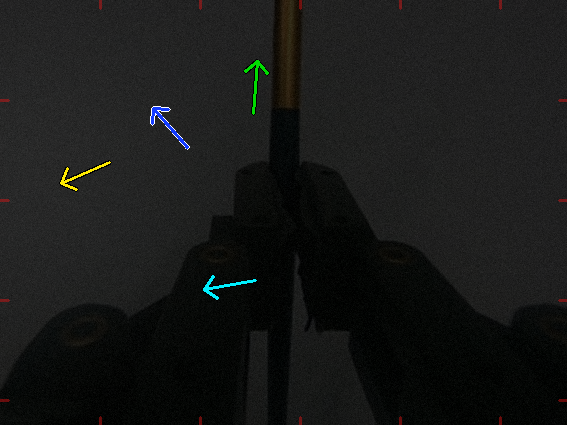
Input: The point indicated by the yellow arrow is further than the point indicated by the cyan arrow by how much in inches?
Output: 4.8 inches.
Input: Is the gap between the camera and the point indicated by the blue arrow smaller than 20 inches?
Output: Yep.
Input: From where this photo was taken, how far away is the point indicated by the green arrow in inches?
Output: 8.2 inches.
